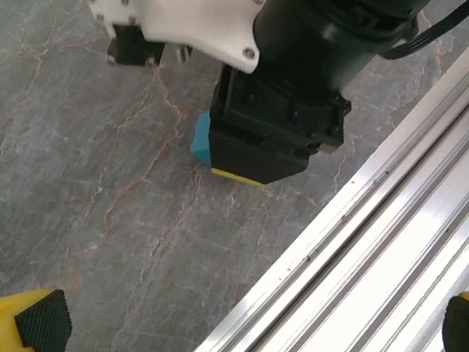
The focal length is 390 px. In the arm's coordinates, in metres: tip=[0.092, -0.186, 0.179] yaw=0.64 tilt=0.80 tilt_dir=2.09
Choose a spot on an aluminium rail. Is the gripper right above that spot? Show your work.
Aluminium rail: pixel (405, 224)
Spot straight below the gripper: (229, 306)
Offset right in the picture ≈ 0.130 m
Offset up in the picture ≈ 0.056 m
Picture right, in the arm's axes = (cos(yaw), sin(yaw)) = (cos(0.64), sin(0.64)) = (0.802, 0.597)
Picture up, in the arm's axes = (-sin(yaw), cos(yaw)) = (-0.597, 0.802)
Move = offset right × picture right + offset up × picture up = 0.130 × (0.802, 0.597) + 0.056 × (-0.597, 0.802) = (0.071, 0.123) m
Target = tip + move = (0.092, -0.186) + (0.071, 0.123) = (0.163, -0.063) m
Length of the move = √(0.071² + 0.123²) = 0.142 m
Lined up (within 0.02 m)? 0.142 ≥ 0.02, so no
